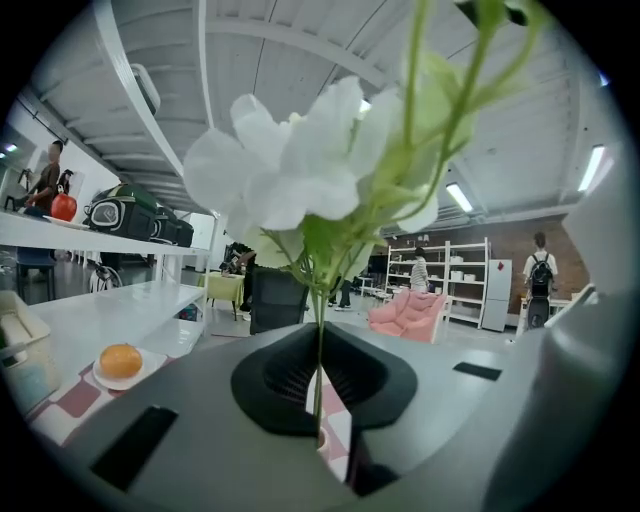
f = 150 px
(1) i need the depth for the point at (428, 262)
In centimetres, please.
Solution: 372 centimetres
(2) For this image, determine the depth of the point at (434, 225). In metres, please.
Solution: 3.74 metres
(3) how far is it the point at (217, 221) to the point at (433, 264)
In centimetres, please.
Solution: 481 centimetres
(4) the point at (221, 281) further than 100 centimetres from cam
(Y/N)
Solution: Y
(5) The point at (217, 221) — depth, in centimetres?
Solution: 153 centimetres
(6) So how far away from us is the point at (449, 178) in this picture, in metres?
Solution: 2.09 metres
